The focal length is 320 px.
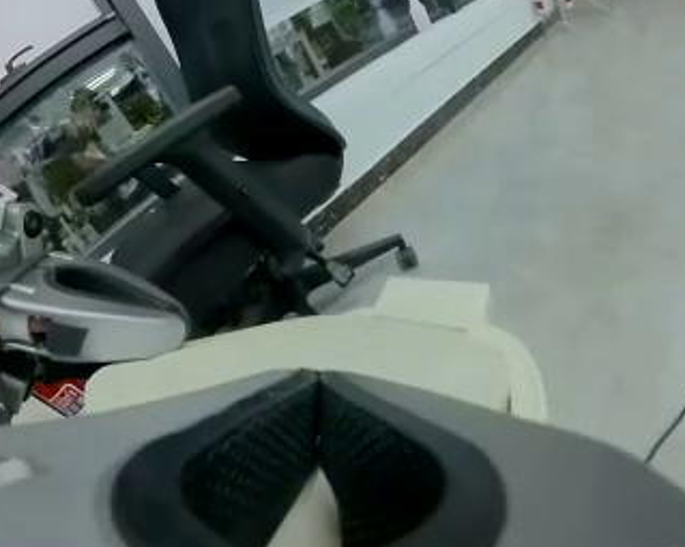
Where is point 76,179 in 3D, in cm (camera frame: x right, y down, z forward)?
(-96.7, -30.7, 92.5)

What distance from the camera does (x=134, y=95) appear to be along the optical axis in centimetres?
91.6

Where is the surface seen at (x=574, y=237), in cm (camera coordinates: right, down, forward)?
(56.0, -6.8, 69.9)

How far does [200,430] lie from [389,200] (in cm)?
115.9

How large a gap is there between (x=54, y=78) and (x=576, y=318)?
5.284 feet

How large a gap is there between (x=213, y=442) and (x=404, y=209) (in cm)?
108.5

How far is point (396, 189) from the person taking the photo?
1.20m

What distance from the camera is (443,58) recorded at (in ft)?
4.13

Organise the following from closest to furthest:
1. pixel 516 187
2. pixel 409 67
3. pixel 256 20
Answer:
pixel 256 20, pixel 516 187, pixel 409 67

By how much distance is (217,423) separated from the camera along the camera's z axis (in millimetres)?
79

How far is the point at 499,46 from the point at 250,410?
2095 mm

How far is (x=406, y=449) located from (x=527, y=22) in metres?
2.48

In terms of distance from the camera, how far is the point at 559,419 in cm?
49.3

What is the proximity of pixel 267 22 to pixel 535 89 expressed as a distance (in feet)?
4.17

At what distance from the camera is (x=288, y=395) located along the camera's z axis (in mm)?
98

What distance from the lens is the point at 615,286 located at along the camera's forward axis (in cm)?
57.6

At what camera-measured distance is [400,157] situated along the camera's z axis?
1292 millimetres

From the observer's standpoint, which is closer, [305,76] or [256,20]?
[256,20]

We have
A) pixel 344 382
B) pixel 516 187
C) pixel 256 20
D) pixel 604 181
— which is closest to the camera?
pixel 344 382

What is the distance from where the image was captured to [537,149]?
0.97 metres

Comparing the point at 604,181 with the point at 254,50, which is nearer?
the point at 254,50

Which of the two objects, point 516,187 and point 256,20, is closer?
point 256,20

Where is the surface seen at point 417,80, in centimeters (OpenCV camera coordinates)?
(33.8, -81.5, 122.0)
